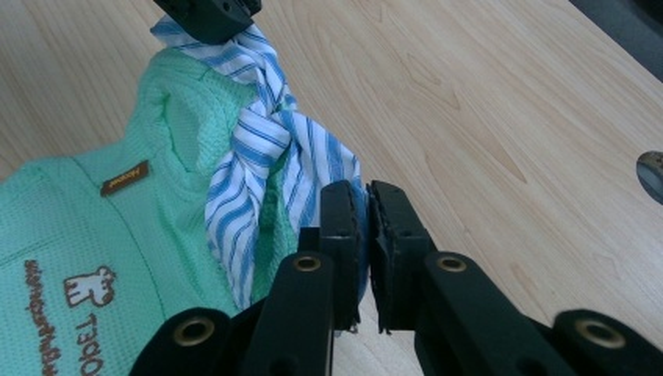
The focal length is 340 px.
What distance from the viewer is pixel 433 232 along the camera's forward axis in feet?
0.709

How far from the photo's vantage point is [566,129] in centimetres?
26.3

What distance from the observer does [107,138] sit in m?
0.213

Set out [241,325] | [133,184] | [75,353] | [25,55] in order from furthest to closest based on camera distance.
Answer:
[25,55] > [133,184] > [75,353] > [241,325]

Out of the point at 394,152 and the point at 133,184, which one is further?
the point at 394,152

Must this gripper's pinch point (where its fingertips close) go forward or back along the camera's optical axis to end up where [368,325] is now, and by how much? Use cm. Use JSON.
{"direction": "forward", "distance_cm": 7.8}

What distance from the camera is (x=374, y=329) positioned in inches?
7.47

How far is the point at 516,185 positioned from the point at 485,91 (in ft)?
0.263

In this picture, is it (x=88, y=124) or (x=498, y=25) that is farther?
(x=498, y=25)

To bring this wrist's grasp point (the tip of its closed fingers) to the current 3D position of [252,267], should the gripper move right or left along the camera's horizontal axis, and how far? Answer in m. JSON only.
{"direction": "left", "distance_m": 0.031}

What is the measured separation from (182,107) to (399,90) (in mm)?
166

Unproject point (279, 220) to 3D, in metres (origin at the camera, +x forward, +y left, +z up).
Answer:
(0.100, 0.015, -0.010)

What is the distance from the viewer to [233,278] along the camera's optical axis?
0.095 metres

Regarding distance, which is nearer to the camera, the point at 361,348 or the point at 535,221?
the point at 361,348

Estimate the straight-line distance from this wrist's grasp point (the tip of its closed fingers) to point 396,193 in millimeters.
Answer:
20

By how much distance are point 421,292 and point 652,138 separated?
0.314 meters

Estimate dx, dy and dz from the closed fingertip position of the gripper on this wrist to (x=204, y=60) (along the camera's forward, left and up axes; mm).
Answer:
(18, 58, 56)

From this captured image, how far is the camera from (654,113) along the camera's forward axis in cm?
28.0

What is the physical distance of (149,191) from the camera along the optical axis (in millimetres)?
197

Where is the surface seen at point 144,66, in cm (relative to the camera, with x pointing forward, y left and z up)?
(23.7, 13.1, 8.5)

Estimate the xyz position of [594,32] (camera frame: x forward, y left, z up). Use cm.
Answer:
(31.0, -24.3, 14.3)

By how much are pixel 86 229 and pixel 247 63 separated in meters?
0.141

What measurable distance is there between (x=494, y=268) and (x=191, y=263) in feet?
0.592

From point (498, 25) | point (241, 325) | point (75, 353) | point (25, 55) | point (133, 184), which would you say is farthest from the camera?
point (498, 25)

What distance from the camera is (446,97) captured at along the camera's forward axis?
0.259m

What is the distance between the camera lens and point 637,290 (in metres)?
0.219

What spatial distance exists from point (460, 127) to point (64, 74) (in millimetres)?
277
